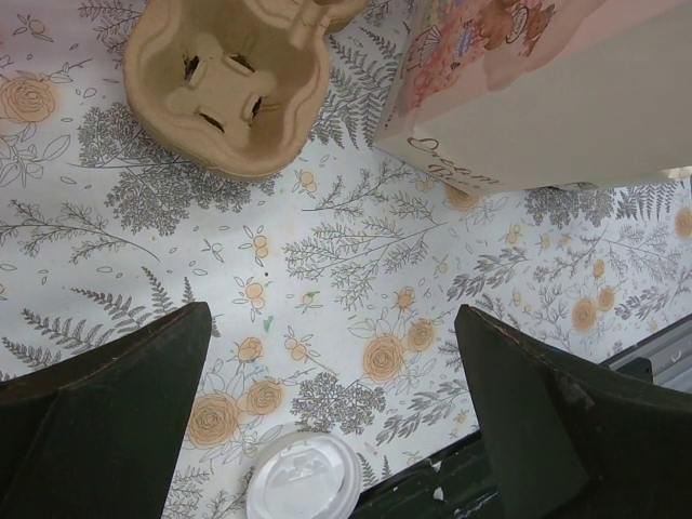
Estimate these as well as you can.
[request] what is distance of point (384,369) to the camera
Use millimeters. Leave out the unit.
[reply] 366
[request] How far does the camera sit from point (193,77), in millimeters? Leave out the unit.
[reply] 262
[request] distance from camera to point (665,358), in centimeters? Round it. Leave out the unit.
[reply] 55
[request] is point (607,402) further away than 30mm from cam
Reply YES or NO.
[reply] YES
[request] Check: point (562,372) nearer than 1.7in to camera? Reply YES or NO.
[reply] NO
